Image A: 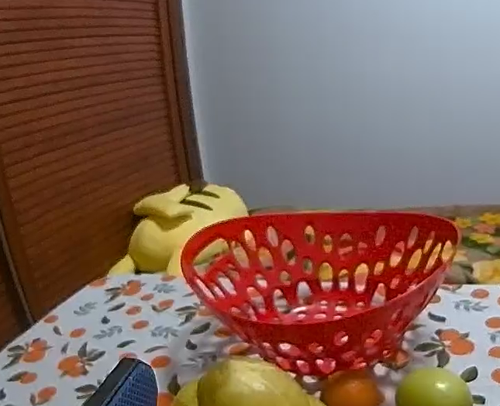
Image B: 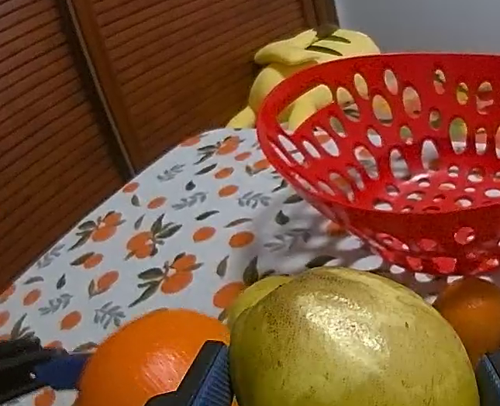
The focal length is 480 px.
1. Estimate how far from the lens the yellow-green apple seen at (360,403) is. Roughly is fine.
approx. 0.1 m
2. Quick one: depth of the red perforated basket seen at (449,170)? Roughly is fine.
approx. 0.4 m
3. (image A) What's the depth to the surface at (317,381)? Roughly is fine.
approx. 0.4 m
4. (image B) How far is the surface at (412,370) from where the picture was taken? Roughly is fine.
approx. 0.1 m
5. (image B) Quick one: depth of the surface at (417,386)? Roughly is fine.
approx. 0.1 m
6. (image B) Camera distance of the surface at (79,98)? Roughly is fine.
approx. 0.9 m
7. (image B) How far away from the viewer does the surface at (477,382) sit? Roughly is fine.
approx. 0.1 m
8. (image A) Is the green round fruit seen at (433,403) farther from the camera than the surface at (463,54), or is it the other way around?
the surface at (463,54)
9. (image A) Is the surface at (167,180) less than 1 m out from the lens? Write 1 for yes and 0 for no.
0
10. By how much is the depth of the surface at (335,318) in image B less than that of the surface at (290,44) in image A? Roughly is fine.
2.2 m
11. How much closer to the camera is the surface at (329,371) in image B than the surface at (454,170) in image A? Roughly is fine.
2.0 m
